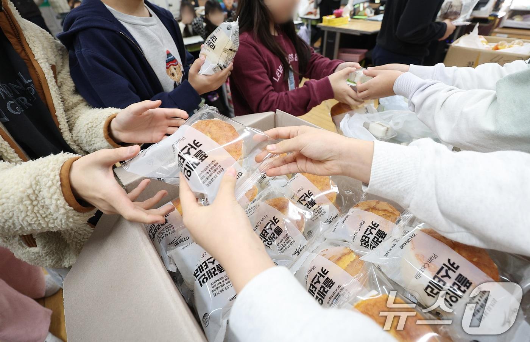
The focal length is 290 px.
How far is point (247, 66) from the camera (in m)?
0.669
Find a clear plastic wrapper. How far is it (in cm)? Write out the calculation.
Pixel: (205, 156)
Edges: (123, 164), (270, 154)
Size in the image = sqrt((270 - 123)**2 + (164 - 154)**2) = 147 px
Real size ~ 19.3 cm
Distance = focal length * real size / size in the image = 290 * 19.3 / 147 = 38.1 cm
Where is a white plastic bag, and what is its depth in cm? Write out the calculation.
Pixel: (385, 127)
Edges: (340, 124), (437, 136)
Size in the image = sqrt((437 - 340)**2 + (136 - 124)**2) = 98 px
Real size ~ 19.1 cm
Distance = focal length * real size / size in the image = 290 * 19.1 / 98 = 56.5 cm
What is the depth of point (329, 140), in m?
0.348
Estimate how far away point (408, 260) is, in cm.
31.0
